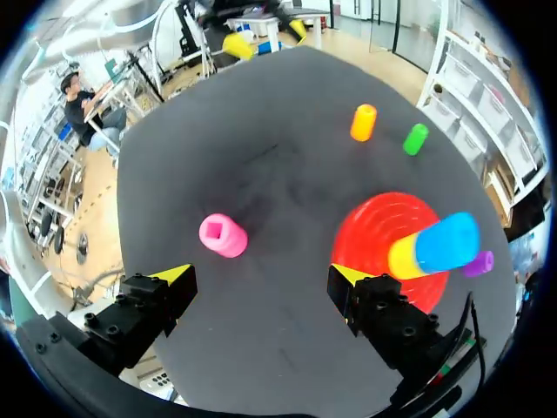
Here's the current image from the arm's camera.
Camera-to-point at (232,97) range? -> 337 millimetres
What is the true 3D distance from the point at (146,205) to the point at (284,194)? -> 231 millimetres
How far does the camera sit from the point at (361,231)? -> 178 millimetres
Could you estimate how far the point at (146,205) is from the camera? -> 266 millimetres
